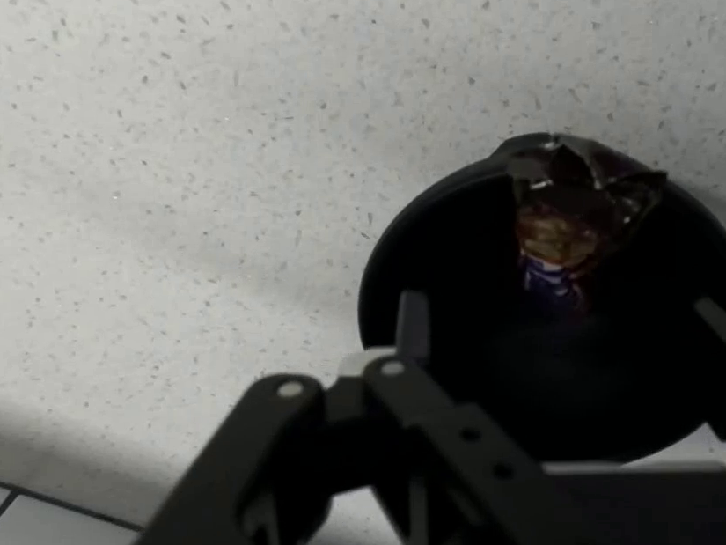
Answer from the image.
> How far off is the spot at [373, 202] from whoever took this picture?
26 cm
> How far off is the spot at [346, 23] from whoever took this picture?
22 cm
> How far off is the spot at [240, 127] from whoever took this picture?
25 cm
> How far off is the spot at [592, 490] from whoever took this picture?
9 cm
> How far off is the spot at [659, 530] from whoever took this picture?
8 cm
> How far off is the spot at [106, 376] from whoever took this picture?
35 cm
